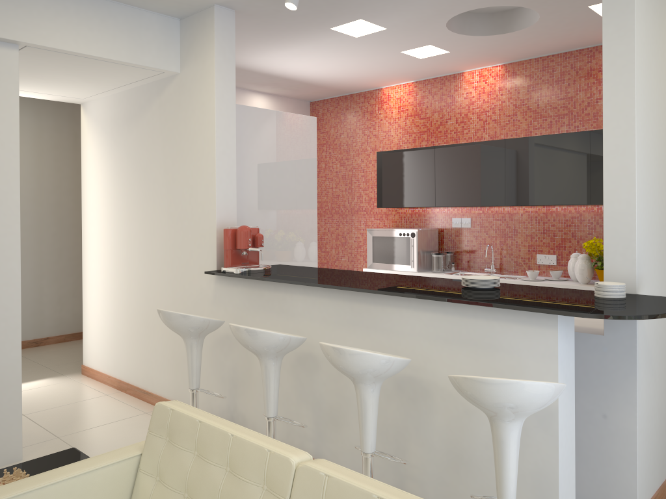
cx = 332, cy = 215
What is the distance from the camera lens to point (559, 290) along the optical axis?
304 centimetres

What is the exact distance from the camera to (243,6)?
4346mm

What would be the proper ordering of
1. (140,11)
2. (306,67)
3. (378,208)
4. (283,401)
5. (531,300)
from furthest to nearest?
(378,208) → (306,67) → (140,11) → (283,401) → (531,300)

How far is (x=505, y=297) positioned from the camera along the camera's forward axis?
2824 millimetres

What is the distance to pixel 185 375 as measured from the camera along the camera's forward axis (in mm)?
4586

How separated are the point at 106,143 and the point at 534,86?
4.25 meters

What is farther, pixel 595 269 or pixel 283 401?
pixel 595 269

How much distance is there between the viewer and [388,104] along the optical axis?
23.2 ft

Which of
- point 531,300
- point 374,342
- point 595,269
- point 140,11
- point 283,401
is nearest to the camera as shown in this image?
point 531,300

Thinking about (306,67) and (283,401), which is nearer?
(283,401)

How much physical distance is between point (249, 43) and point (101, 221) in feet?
7.31

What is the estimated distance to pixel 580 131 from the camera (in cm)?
517

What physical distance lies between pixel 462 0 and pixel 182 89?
2.25m

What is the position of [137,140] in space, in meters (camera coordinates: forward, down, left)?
(5.08, -0.67, 1.73)

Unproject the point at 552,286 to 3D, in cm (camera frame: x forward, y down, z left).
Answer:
(520, 64, -198)

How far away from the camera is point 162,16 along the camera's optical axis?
449cm

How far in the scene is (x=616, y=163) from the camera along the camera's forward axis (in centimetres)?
296

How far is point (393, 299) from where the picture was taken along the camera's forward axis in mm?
3160

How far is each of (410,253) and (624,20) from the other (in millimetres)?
3709

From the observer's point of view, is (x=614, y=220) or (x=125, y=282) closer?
(x=614, y=220)

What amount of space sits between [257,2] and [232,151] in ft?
3.65

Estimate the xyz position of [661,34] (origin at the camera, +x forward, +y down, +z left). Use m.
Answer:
(3.25, -1.02, -1.86)

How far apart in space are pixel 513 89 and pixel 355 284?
3.58m
